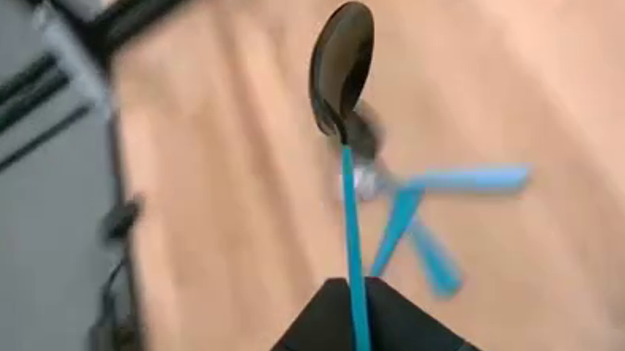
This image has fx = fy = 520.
range delta the spot at pixel (x=138, y=59) minus the spot at pixel (x=419, y=291) = 28.7 cm.
